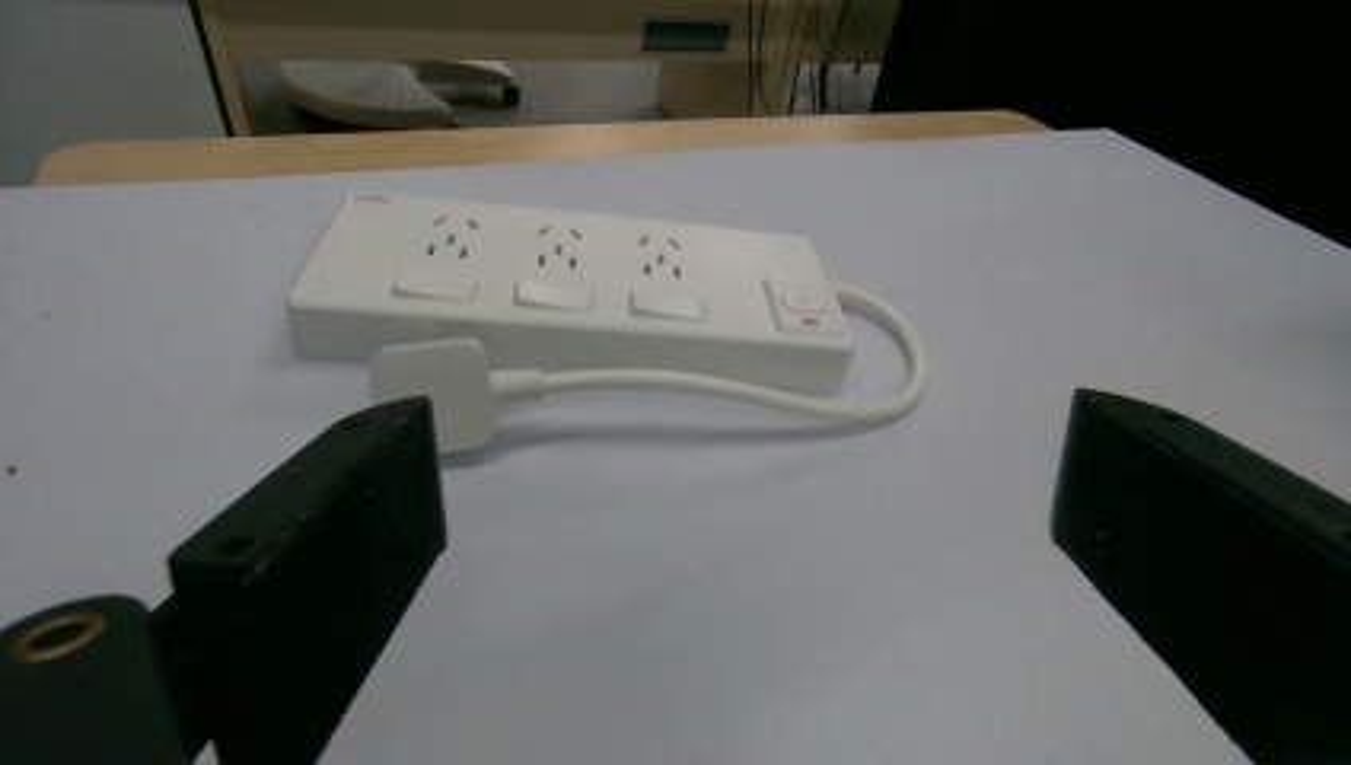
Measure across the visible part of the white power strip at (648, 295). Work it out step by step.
Real size ≈ 20.9 cm
Endpoints: (305, 273), (839, 308)
Size in pixels = sqrt((839 - 305)^2 + (308 - 273)^2) = 535 px
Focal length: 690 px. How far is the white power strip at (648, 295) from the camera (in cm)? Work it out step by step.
Depth = focal length * real size / size in pixels = 690 * 20.9 / 535 = 27.0 cm
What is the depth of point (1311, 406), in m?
0.34
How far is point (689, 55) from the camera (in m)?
1.55
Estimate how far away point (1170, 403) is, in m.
0.33
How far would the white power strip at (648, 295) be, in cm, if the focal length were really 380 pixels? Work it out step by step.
Depth = focal length * real size / size in pixels = 380 * 20.9 / 535 = 14.8 cm
